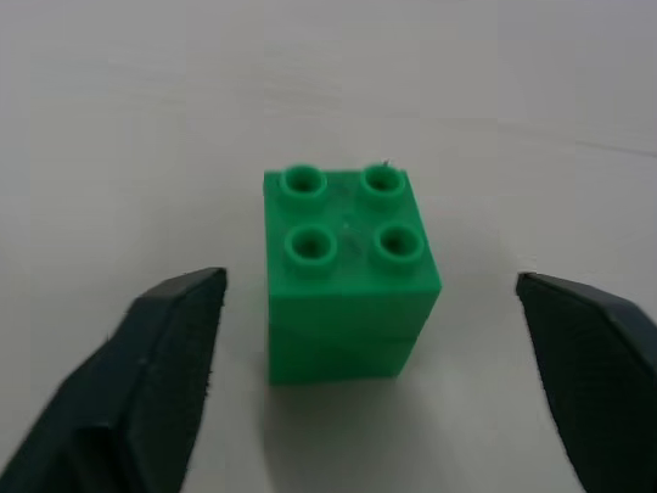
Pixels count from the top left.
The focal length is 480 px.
* **depth at point (399, 314):** 9.7cm
* **depth order point (152, 319) vs the green cube at (346, 267) - farther:** the green cube at (346, 267)
* **point (561, 430) distance to camera:** 7.8cm
* **point (285, 314) distance from viewpoint:** 9.3cm
* **estimated depth of point (392, 446):** 10.6cm
* **point (303, 357) distance from lens:** 10.7cm
* **point (318, 314) camera depth:** 9.4cm
